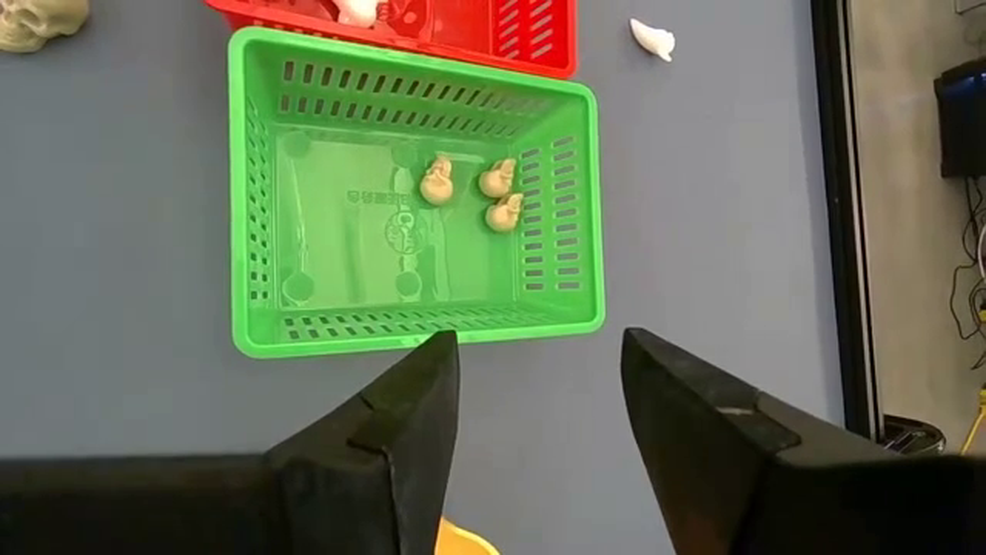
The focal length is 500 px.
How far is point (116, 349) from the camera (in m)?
0.196
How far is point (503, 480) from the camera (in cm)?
26.6
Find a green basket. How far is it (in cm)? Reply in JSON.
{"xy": [372, 269], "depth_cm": 23.8}
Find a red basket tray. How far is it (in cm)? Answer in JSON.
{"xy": [512, 36], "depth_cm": 25.7}
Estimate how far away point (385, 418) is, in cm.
6.8
